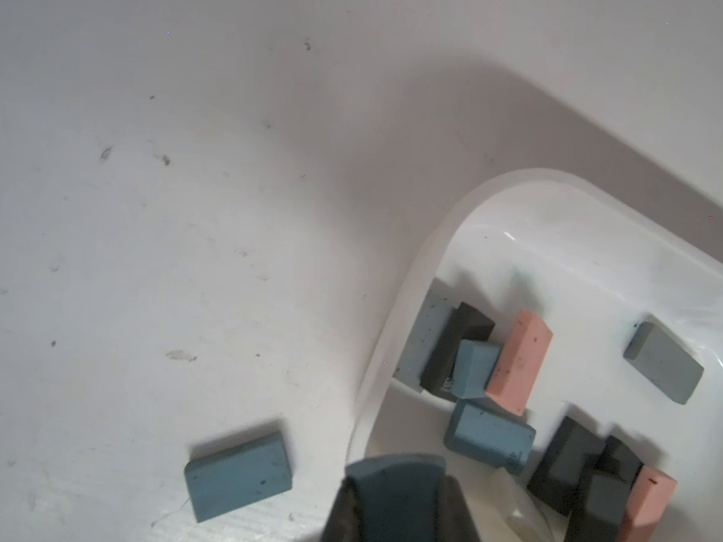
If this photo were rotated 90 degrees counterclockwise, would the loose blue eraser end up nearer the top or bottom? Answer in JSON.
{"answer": "bottom"}
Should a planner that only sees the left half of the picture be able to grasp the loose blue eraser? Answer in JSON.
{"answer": "yes"}
